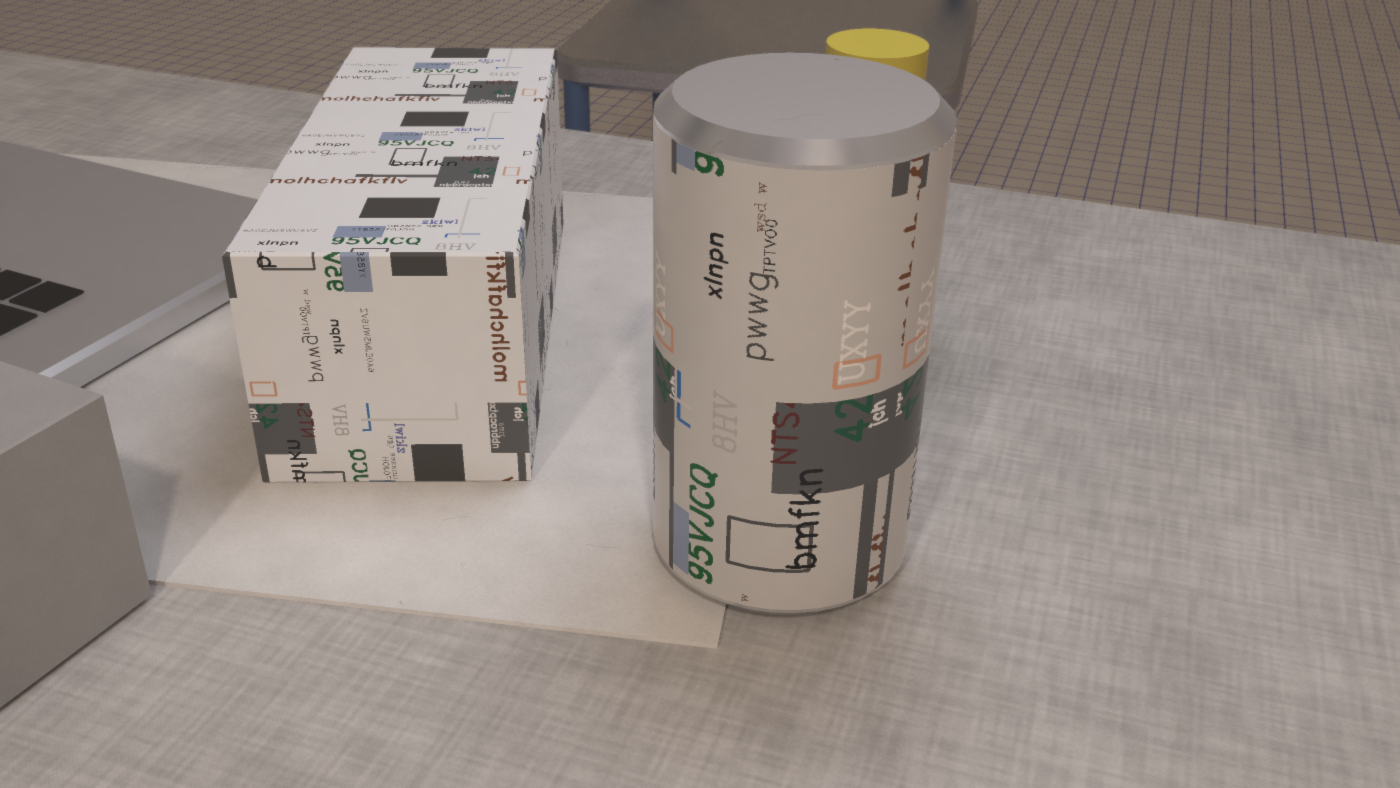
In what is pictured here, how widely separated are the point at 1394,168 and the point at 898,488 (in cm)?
251.5

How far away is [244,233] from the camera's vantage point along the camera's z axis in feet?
1.148

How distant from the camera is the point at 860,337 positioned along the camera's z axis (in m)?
0.290

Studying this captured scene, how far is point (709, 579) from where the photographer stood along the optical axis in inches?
12.91

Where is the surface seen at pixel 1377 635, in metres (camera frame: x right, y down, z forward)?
(0.166, 0.059, 0.331)

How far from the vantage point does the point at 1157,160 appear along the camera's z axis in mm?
2491

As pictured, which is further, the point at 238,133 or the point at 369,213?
the point at 238,133

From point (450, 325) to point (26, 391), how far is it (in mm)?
100

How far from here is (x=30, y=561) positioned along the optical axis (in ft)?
0.973

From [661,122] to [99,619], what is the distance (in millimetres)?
176

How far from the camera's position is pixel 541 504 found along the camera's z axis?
369mm

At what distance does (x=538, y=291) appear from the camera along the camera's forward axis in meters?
0.405

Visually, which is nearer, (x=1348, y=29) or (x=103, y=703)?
(x=103, y=703)

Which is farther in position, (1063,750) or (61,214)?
(61,214)

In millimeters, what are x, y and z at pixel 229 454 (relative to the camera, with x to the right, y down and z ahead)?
(-135, 17, 388)

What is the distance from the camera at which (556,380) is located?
42.7 centimetres

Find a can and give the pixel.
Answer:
(792,322)

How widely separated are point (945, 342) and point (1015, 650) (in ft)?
0.505
